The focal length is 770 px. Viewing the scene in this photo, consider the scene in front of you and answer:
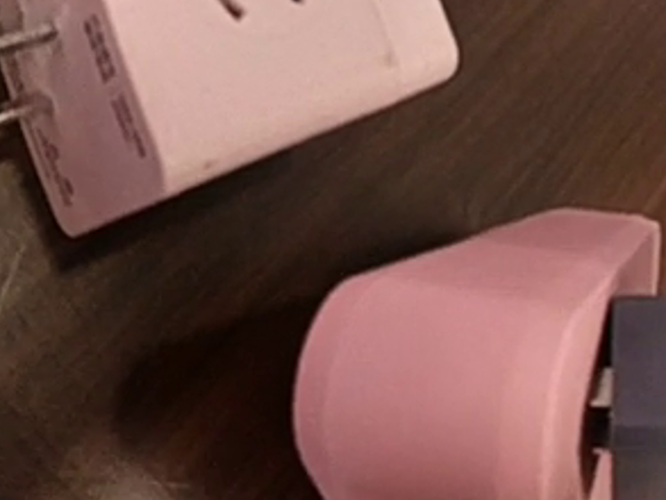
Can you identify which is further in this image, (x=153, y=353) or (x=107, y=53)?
(x=153, y=353)

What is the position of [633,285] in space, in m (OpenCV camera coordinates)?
(0.053, 0.007, 0.128)

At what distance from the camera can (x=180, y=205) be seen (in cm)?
15.9

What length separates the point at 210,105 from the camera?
0.099 metres

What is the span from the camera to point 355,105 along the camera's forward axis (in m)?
0.113

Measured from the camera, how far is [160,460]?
150 mm

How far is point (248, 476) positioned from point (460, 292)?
0.290ft

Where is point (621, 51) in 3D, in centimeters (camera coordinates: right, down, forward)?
(10.4, -7.3, 25.8)

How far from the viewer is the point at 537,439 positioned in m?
0.081

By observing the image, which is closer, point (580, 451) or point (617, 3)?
point (580, 451)

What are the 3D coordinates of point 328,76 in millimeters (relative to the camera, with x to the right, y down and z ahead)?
(-1, -25, 109)

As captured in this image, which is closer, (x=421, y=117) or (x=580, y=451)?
(x=580, y=451)

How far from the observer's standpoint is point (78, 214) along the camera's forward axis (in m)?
0.131

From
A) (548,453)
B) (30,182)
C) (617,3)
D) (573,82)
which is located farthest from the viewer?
(617,3)

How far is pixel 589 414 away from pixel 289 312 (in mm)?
87

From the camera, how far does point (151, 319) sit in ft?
0.500

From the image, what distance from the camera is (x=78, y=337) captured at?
5.66 inches

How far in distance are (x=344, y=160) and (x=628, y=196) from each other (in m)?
0.119

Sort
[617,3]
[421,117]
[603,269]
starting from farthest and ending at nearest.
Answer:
1. [617,3]
2. [421,117]
3. [603,269]

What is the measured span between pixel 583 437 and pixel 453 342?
24 millimetres

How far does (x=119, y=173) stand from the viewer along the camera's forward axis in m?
0.107

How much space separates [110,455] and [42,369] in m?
0.021

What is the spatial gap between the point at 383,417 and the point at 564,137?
16.9 cm
